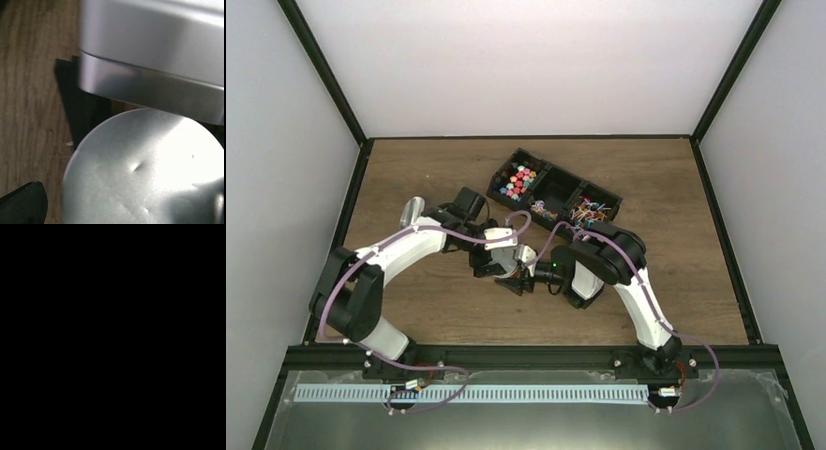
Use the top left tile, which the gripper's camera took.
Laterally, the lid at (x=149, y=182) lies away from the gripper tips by 2 millimetres right.
